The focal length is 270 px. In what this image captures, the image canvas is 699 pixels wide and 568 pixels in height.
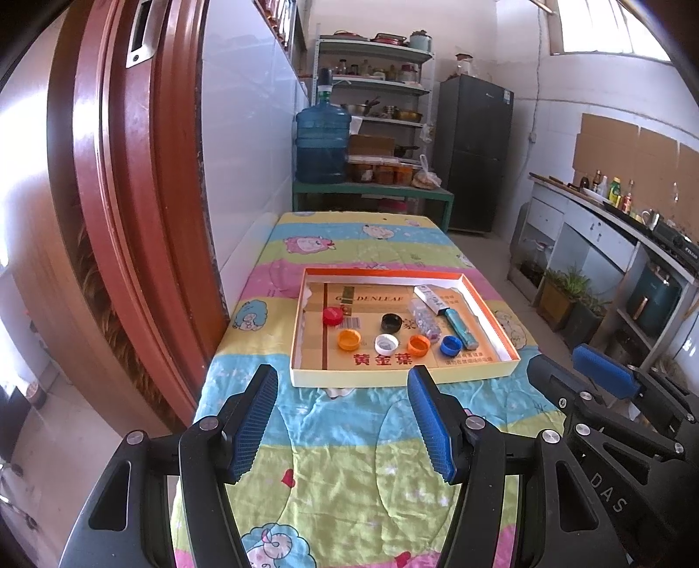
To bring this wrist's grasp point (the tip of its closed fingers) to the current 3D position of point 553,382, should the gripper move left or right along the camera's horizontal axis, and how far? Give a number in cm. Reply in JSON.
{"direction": "right", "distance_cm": 10.7}

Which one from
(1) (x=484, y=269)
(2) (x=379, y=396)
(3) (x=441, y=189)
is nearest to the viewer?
(2) (x=379, y=396)

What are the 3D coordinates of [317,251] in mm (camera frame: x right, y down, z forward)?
(-61, -107, 598)

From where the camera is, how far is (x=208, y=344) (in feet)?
1.103

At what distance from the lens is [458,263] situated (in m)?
0.598

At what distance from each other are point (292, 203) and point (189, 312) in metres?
1.040

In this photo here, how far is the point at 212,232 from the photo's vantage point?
0.331 m

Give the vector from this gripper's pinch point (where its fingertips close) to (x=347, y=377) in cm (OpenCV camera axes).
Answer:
(0.4, 5.2, 16.2)

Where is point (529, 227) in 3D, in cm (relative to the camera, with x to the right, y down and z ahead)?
(119.1, -46.4, 139.3)

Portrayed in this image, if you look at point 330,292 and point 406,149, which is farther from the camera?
point 406,149

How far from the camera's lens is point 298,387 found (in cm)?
30.2

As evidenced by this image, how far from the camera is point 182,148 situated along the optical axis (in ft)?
0.719

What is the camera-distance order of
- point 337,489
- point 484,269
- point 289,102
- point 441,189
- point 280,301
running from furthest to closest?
point 484,269 > point 441,189 > point 289,102 > point 280,301 > point 337,489

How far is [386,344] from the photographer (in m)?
0.361

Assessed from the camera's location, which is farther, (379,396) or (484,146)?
(484,146)

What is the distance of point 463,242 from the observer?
6.946ft

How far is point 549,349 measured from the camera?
1084 mm

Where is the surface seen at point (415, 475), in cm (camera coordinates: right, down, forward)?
(6.9, 17.2, 21.8)

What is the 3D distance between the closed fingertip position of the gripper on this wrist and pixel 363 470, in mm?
161

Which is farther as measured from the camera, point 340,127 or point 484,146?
point 484,146

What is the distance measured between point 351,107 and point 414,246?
189.6cm

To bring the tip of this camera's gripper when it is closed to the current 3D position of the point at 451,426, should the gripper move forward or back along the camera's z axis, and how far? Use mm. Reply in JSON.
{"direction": "back", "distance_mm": 54}

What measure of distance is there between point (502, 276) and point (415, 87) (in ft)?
5.619

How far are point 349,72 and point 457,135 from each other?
111.9cm

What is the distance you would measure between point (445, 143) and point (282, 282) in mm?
2187

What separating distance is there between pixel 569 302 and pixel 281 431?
1.486m

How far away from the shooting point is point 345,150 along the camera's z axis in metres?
1.179
